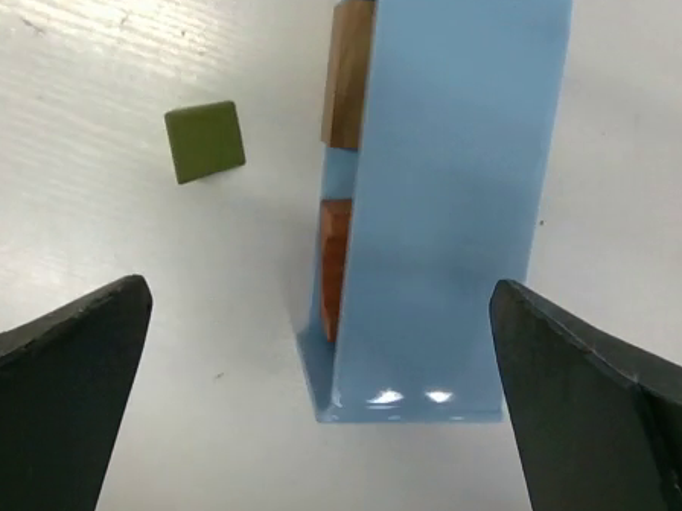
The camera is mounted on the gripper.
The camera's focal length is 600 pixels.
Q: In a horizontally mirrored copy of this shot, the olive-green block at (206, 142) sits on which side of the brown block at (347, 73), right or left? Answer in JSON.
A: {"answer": "right"}
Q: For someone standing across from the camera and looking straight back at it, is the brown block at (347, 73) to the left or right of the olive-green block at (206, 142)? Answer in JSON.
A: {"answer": "left"}
